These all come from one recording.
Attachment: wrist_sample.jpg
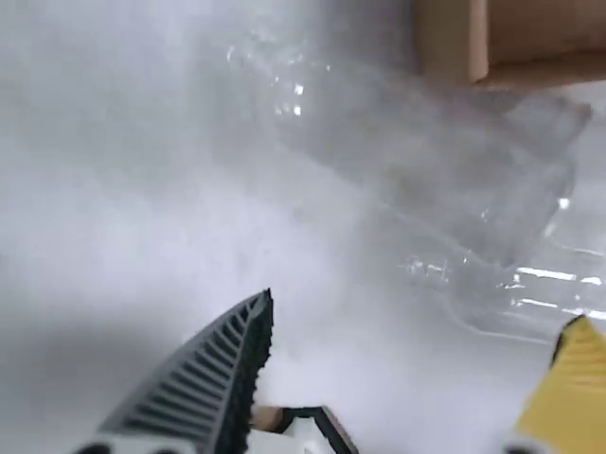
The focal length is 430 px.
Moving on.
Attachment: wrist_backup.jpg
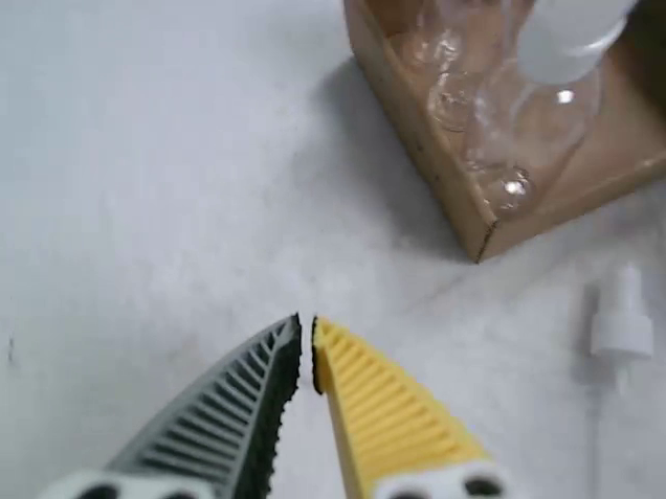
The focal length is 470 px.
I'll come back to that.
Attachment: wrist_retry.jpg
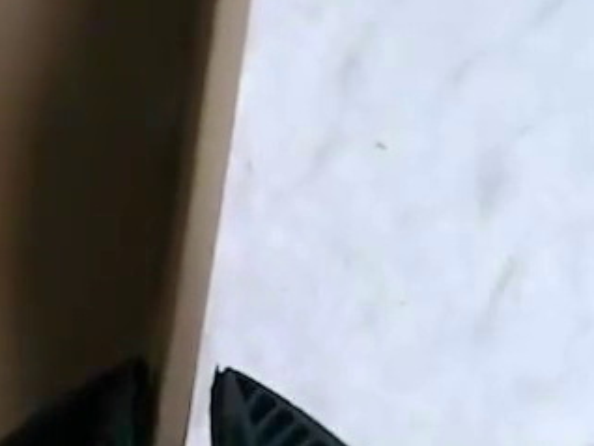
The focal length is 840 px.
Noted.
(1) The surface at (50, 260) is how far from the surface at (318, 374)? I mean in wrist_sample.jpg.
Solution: 12.9cm
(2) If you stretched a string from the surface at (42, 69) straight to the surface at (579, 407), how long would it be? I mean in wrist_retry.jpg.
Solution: 12.6cm
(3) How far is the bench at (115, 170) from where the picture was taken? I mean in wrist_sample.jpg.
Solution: 17.0cm
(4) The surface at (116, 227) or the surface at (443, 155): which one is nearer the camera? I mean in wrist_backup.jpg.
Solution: the surface at (443, 155)
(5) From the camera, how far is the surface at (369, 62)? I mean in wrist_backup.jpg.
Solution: 27.0cm
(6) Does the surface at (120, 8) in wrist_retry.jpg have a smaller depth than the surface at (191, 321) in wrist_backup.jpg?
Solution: yes
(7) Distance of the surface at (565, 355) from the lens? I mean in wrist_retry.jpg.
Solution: 17.3cm
